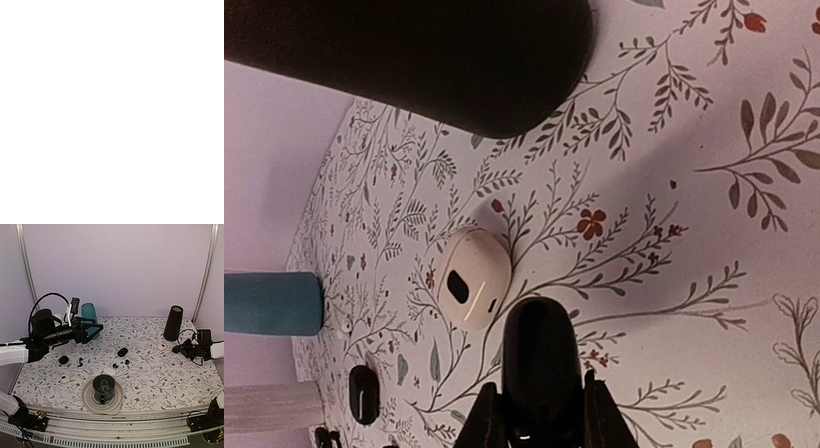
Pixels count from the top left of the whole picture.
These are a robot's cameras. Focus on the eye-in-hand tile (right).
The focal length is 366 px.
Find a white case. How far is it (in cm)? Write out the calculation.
Location: (472, 278)
Endpoints: (458, 327), (490, 231)
Span in pixels = √((490 − 458)² + (327 − 231)²) = 101 px
Real span ≈ 5.2 cm
Distance from the camera = focal length × real span / span in pixels = 366 × 5.2 / 101 = 18.8 cm
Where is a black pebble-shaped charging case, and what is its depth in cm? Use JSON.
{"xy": [541, 367], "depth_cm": 8.8}
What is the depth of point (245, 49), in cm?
9.2
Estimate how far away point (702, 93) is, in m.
0.12
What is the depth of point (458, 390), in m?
0.21
